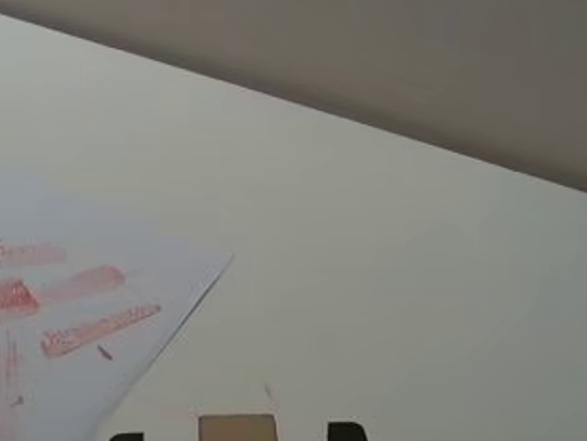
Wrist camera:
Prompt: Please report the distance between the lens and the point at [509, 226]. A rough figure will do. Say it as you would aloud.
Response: three hundred seven millimetres

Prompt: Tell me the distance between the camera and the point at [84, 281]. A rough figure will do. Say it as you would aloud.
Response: two hundred fifty-one millimetres

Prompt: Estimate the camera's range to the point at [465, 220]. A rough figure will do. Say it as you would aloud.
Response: three hundred six millimetres

